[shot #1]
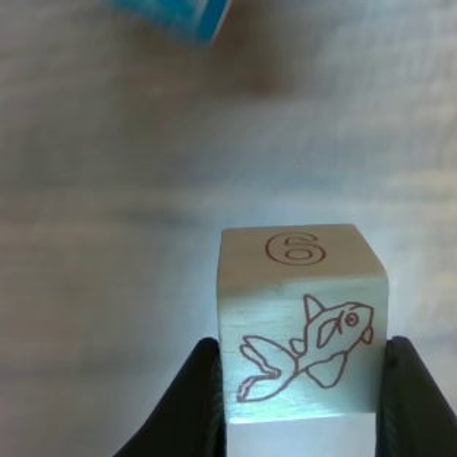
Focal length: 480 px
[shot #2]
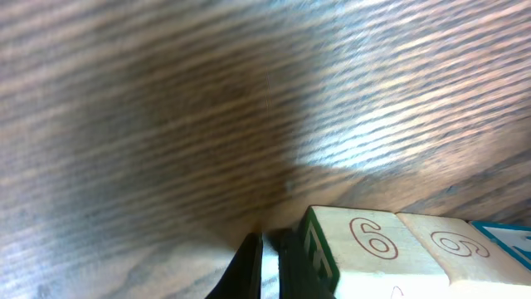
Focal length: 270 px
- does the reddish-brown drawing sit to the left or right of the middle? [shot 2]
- right
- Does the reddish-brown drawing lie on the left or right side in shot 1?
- right
